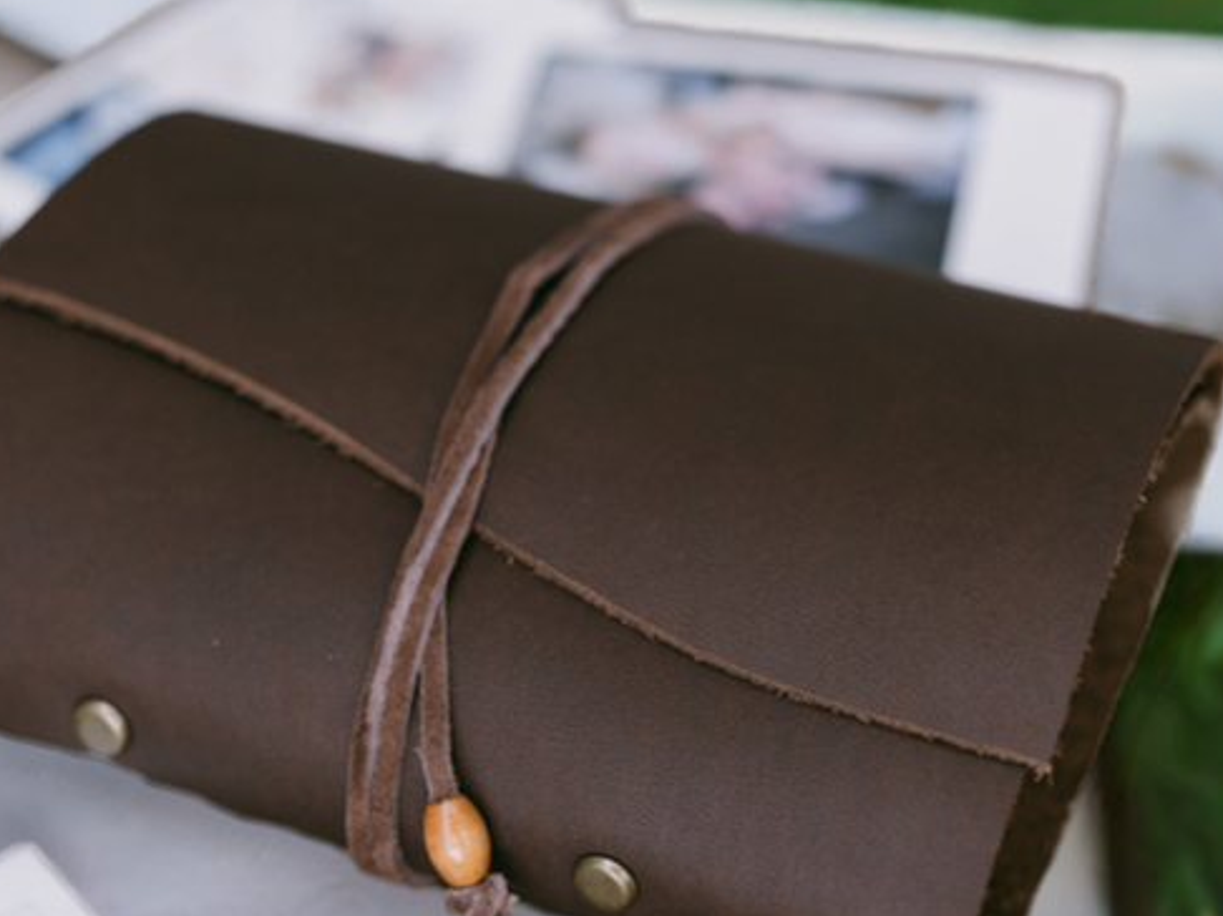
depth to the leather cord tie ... 38 cm
